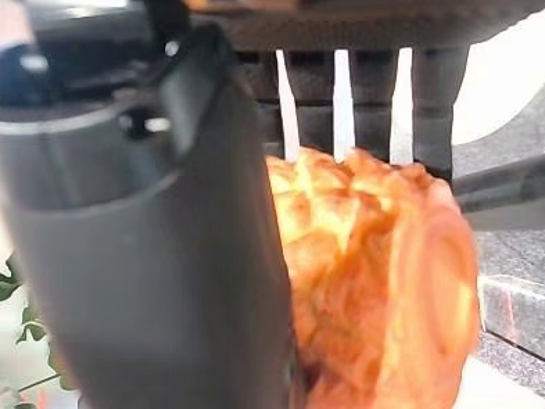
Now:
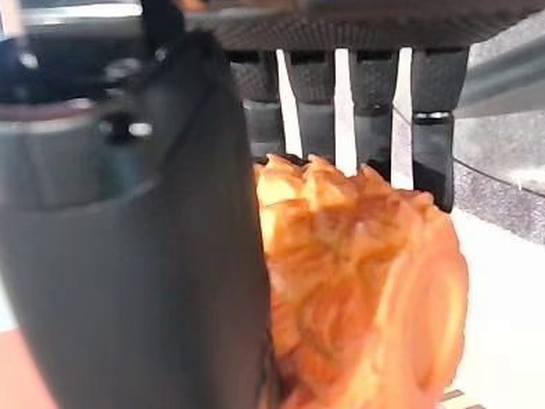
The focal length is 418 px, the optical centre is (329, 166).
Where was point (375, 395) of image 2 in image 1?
moved
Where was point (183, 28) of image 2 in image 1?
on the gripper
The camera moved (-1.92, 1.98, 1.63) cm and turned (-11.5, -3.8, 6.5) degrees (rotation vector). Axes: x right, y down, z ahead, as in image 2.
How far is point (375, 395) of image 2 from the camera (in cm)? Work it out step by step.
In image 1: it moved, so can't triangulate
Depth by eye ~ 9.5 cm
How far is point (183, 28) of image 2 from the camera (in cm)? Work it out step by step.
In image 1: it moves with the camera, so can't triangulate
Depth by eye ~ 5.4 cm
